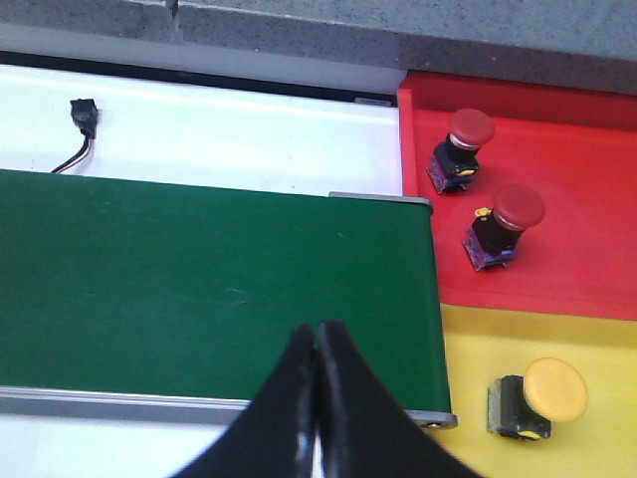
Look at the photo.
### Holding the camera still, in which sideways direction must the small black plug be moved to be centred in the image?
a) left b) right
b

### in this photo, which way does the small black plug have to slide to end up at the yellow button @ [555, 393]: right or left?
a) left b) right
b

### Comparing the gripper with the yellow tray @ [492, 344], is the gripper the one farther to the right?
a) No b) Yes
a

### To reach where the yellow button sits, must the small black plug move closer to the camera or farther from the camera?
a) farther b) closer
b

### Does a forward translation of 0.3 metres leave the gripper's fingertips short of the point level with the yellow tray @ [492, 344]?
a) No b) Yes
a

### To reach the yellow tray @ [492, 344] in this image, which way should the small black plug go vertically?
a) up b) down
b

